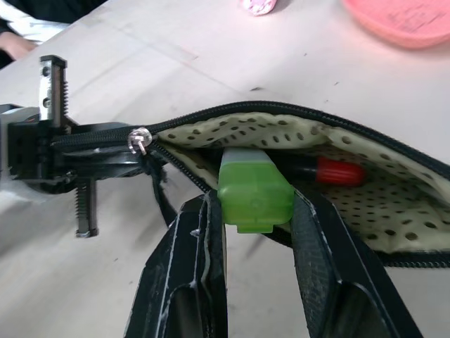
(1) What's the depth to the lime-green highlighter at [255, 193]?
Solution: About 9.0 centimeters.
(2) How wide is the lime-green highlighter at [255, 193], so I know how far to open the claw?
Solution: About 2.5 centimeters.
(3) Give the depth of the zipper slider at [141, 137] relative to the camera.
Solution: About 12.4 centimeters.
